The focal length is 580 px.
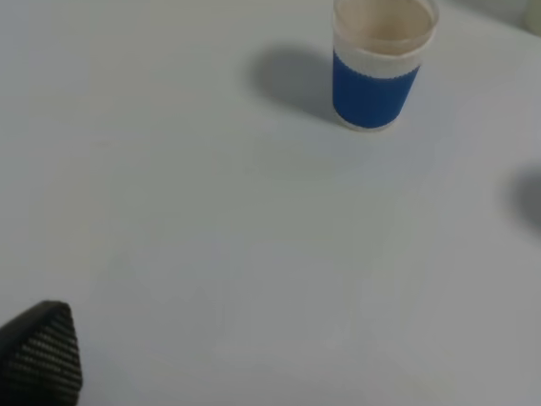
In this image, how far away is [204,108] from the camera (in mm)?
435

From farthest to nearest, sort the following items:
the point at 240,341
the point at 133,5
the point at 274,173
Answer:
1. the point at 133,5
2. the point at 274,173
3. the point at 240,341

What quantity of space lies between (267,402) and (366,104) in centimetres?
20.3

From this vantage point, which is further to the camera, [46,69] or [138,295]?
[46,69]

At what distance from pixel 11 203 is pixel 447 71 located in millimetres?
337

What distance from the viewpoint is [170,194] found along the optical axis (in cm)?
38.8

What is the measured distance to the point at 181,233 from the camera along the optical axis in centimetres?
37.0

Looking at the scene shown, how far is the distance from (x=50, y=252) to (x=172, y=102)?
5.74 inches

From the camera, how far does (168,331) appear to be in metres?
0.329

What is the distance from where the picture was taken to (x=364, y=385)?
1.026 feet

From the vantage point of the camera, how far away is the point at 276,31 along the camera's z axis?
0.486 meters

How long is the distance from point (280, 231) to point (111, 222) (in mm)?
108

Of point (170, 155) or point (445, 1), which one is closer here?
point (170, 155)

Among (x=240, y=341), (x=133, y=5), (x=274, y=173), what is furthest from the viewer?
(x=133, y=5)

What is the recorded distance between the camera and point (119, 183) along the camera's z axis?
1.287 feet

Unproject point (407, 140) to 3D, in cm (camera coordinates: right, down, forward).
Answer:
(10.0, -4.5, 42.1)

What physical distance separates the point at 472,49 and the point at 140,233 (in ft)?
1.018

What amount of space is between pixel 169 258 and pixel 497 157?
241 millimetres

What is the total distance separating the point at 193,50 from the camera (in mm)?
471

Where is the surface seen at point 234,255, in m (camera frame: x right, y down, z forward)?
(-0.022, 0.033, 0.360)

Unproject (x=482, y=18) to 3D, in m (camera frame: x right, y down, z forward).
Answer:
(0.184, -0.160, 0.504)

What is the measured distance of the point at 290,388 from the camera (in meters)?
0.310

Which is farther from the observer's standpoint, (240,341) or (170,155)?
(170,155)
